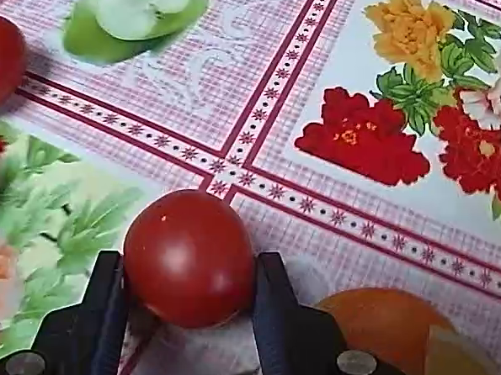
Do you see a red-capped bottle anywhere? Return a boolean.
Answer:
False
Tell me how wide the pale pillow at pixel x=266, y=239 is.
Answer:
Not found
